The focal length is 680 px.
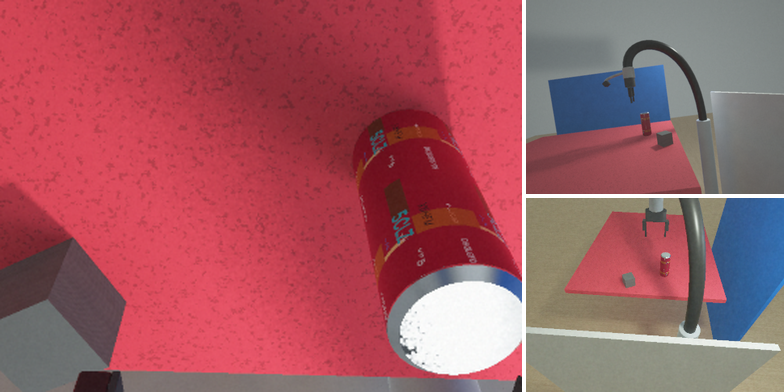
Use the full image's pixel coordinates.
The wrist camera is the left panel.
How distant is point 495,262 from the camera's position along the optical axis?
231 millimetres

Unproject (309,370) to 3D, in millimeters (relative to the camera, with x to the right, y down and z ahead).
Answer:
(32, 115, 437)

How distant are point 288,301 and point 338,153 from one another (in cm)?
10.4

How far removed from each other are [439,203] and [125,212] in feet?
0.601

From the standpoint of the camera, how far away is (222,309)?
410 millimetres

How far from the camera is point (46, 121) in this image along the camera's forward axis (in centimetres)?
34.5

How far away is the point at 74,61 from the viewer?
32.9 cm

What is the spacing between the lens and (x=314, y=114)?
0.341 metres

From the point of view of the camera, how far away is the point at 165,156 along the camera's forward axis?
35.5 cm

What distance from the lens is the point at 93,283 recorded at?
0.382m

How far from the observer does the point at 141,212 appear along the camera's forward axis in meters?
0.374

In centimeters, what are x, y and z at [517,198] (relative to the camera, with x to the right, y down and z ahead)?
(14.0, 0.2, 36.6)
